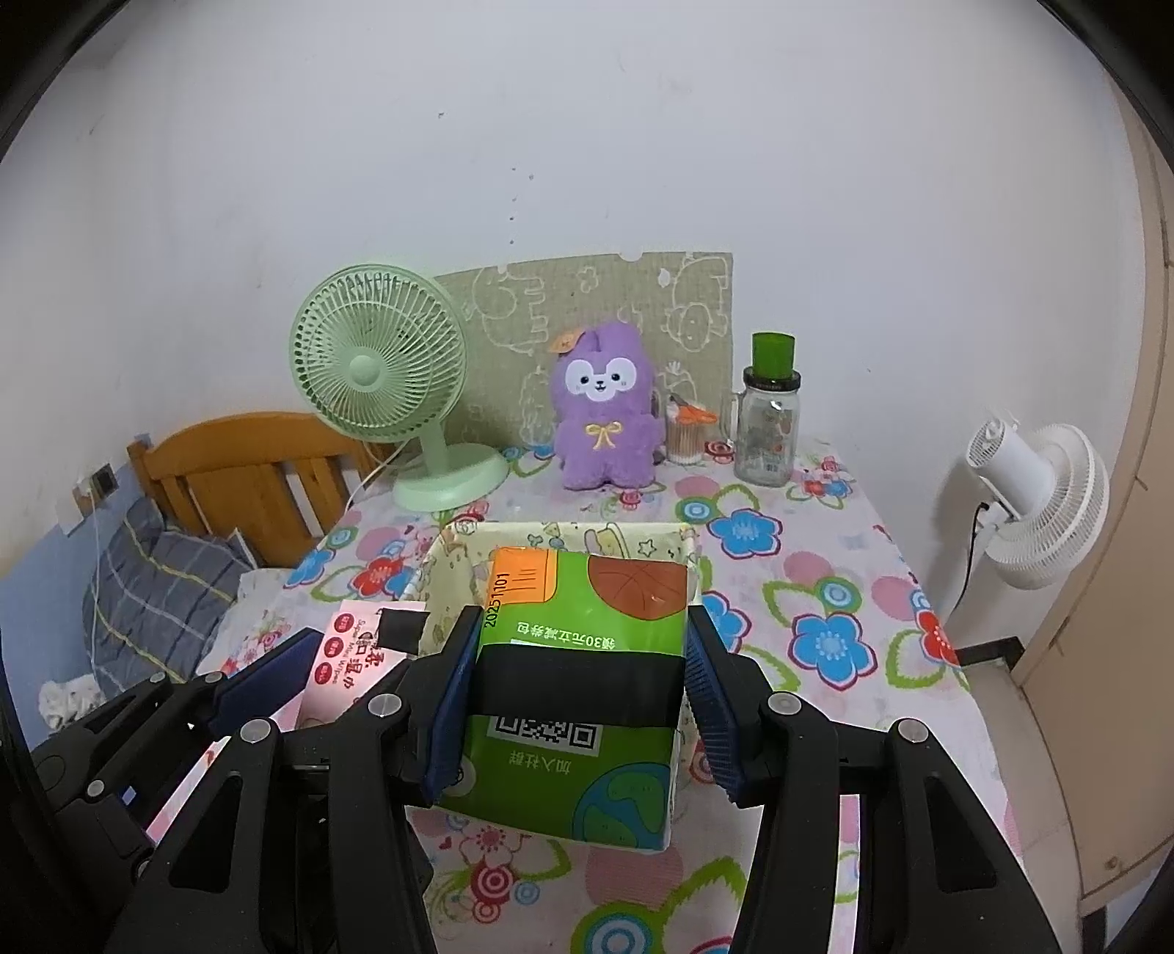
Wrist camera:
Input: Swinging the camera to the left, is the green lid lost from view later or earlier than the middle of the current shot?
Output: earlier
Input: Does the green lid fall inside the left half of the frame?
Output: no
